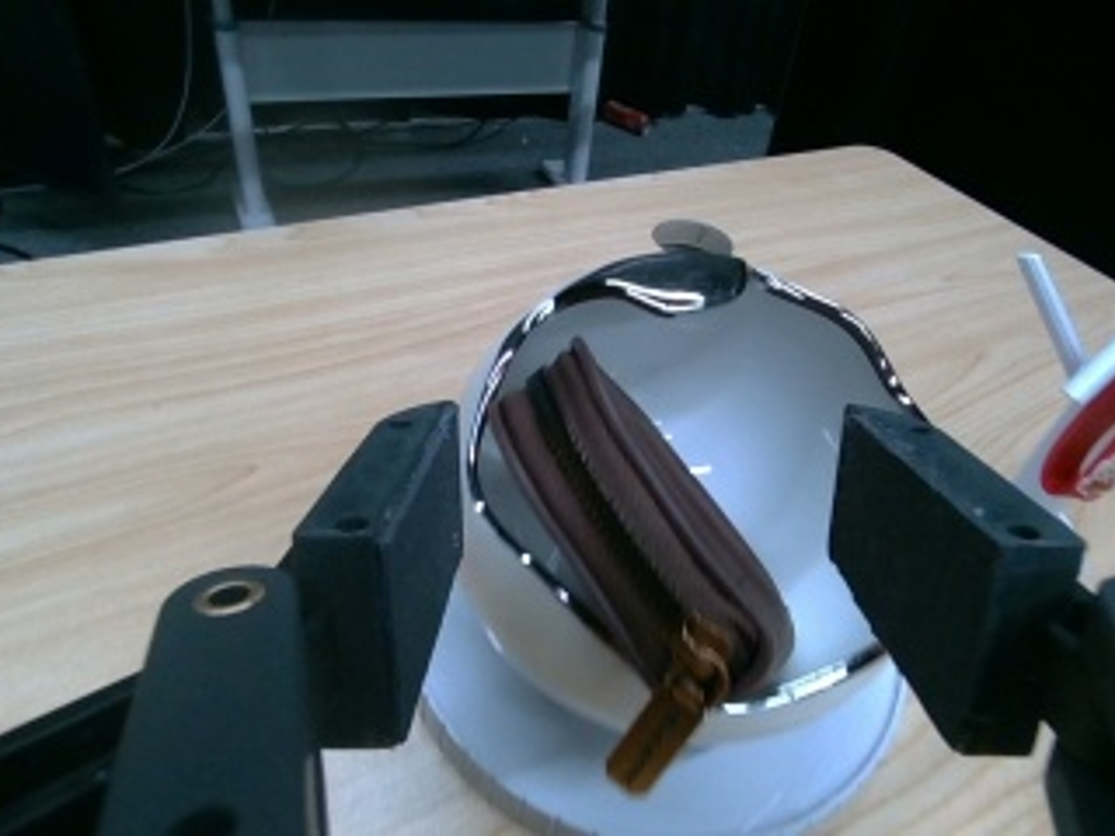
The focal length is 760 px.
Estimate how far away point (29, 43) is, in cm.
118.7
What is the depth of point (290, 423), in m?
0.306
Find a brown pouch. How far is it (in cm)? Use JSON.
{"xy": [684, 604], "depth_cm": 13.5}
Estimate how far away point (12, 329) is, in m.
0.326
